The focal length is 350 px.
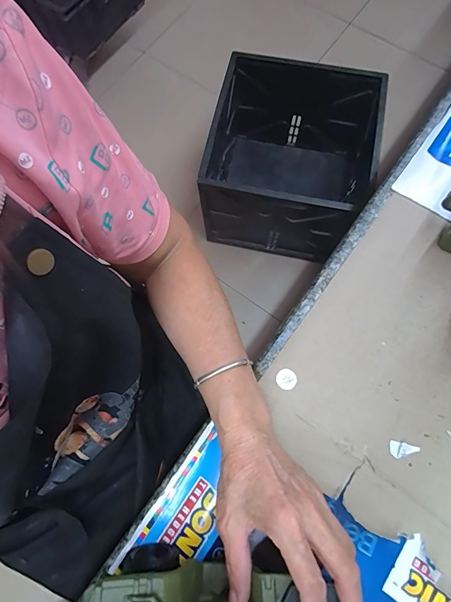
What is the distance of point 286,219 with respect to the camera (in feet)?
3.09

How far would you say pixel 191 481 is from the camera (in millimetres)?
335

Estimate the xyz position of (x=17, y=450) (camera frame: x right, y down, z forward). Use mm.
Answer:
(-110, 79, 186)

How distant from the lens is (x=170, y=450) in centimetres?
48.4

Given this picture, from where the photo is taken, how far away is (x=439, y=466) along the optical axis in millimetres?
333

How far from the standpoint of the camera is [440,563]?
30.5 centimetres

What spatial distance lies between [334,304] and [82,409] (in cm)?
27.3

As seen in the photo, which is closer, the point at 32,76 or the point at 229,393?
the point at 32,76

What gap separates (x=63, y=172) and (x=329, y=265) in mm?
282

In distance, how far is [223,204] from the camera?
0.94 m

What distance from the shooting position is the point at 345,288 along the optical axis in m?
0.39

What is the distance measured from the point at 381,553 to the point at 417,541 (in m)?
0.03

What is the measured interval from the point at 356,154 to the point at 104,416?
1.05 meters

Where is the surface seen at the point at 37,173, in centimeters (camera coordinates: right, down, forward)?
(-10.3, -7.0, 19.3)

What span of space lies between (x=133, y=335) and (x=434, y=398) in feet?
0.99

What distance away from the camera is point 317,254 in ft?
3.59

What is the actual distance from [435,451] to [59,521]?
16.88 inches

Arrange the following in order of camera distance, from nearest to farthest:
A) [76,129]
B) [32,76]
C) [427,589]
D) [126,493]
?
1. [32,76]
2. [76,129]
3. [427,589]
4. [126,493]

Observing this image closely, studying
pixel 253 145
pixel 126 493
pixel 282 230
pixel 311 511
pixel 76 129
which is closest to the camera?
pixel 76 129

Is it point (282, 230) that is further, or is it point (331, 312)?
point (282, 230)

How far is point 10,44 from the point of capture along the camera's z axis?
0.17 meters

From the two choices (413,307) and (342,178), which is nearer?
(413,307)

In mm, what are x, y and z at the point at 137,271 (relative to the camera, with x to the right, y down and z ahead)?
(-89, -29, 354)
